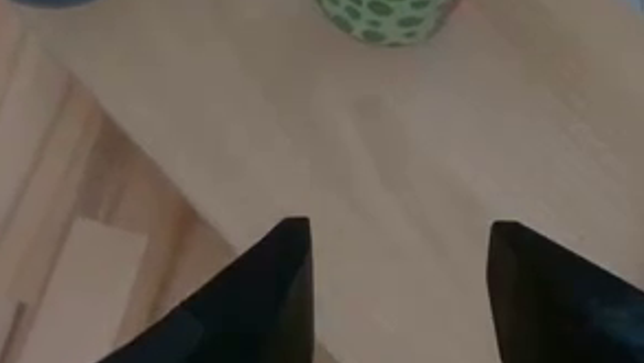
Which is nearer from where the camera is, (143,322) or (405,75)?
(405,75)

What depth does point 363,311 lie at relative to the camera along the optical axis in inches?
10.22

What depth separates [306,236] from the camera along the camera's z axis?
0.100m

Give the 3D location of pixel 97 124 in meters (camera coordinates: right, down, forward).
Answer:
(-0.127, -0.033, 0.407)

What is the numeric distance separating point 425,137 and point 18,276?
0.780ft

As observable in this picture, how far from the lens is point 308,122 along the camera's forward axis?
0.892 feet

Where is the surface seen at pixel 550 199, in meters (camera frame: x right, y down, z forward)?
(0.090, 0.007, 0.277)

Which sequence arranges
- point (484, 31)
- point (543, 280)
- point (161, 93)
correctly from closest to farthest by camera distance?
point (543, 280), point (161, 93), point (484, 31)

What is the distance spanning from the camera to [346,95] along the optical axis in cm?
27.6

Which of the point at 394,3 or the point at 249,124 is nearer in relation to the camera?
the point at 394,3

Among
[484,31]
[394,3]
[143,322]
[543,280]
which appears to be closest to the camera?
[543,280]

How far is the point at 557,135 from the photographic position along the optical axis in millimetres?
284

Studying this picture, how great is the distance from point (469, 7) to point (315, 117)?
0.082m

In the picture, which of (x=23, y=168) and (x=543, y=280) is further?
(x=23, y=168)

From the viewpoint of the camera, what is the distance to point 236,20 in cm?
27.7

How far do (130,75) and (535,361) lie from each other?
21.3 cm

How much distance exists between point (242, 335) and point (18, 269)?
13.87 inches

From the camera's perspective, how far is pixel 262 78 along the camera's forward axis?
0.273 metres

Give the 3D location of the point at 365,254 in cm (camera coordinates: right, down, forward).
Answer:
(1.6, 2.6, 26.4)

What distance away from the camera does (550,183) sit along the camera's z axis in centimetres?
27.9

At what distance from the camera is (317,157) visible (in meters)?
0.270

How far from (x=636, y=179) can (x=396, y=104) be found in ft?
0.337

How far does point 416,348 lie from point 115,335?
0.628 ft
